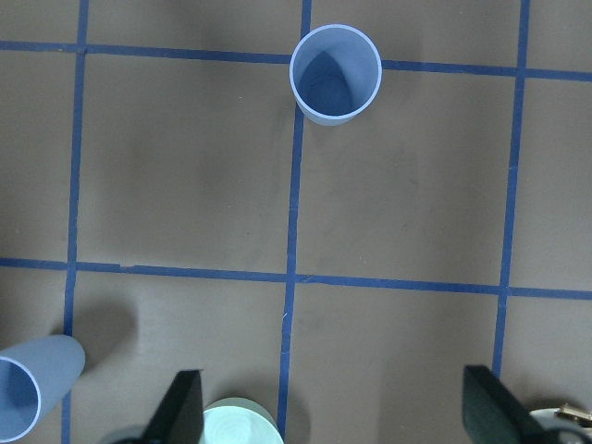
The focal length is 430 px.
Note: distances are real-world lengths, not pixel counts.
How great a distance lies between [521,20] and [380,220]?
262 millimetres

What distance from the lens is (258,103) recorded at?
46.5 cm

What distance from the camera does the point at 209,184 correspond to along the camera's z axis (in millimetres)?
470

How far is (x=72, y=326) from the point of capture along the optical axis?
18.95 inches

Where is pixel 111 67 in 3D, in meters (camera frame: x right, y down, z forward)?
(-0.207, -0.165, 0.464)

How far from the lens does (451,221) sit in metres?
0.470

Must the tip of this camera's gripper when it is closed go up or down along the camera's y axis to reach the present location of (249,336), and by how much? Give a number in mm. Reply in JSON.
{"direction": "down", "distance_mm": 71}

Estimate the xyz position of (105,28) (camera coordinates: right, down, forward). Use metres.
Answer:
(-0.212, -0.207, 0.461)

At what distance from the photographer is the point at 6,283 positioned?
1.572ft

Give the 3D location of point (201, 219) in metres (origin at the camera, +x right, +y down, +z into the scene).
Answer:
(-0.111, 0.001, 0.472)

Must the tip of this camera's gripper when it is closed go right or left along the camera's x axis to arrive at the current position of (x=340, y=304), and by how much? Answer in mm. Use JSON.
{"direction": "right", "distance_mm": 33}

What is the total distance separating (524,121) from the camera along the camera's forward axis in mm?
463

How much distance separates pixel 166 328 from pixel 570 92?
1.689 feet

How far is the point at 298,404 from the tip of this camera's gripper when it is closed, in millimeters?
356

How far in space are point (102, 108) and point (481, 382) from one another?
46.5 cm

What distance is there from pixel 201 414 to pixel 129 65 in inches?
16.65

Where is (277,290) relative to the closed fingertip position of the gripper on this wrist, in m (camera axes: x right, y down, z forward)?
(-0.038, 0.020, 0.316)

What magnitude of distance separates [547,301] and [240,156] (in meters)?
0.376

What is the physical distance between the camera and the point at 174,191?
0.471 metres

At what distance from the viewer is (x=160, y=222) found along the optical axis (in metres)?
0.473

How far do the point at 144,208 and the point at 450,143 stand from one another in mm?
342

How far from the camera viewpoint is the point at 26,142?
470 mm
